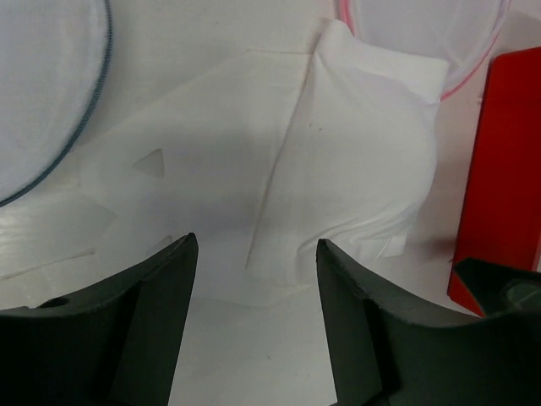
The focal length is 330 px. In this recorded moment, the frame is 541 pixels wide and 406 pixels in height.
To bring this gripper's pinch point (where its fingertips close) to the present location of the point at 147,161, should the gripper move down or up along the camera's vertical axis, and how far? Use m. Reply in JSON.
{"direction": "up", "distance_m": 0.042}

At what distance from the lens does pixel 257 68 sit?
0.204 metres

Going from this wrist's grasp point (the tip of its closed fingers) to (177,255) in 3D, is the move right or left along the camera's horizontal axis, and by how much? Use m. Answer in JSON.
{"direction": "left", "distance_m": 0.027}

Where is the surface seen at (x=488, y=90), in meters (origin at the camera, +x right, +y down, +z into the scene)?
(0.214, -0.112, 0.319)

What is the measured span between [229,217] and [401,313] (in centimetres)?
15.8

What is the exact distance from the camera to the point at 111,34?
0.454 feet

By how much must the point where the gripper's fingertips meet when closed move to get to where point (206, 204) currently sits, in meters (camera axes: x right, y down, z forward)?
(-0.033, -0.018, 0.058)

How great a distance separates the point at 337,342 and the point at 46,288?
15.6 cm

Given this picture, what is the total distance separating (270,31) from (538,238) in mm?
276

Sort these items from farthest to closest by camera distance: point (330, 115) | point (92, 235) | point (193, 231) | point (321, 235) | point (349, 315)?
point (321, 235), point (330, 115), point (193, 231), point (92, 235), point (349, 315)

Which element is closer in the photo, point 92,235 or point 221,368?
point 92,235

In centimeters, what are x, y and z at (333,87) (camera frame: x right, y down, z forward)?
(4.5, -8.2, 23.1)

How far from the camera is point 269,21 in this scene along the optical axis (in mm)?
201

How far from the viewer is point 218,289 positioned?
22.5 centimetres

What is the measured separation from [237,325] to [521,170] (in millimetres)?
279

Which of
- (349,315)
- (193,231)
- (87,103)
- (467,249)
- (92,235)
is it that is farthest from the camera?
(467,249)

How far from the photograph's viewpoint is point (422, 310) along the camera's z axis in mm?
72

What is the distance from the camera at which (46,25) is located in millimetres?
130

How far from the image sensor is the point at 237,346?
24.4 centimetres

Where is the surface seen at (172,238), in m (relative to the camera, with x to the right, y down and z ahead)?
(-0.059, 0.021, 0.201)

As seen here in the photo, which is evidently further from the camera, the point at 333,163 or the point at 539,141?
the point at 539,141

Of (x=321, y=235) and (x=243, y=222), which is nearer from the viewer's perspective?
(x=243, y=222)

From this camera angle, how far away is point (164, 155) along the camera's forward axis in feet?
0.617

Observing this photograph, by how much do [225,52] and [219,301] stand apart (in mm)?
160

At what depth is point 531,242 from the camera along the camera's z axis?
0.284m

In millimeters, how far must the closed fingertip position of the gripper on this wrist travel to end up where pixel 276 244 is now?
93

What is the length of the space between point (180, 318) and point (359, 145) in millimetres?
187
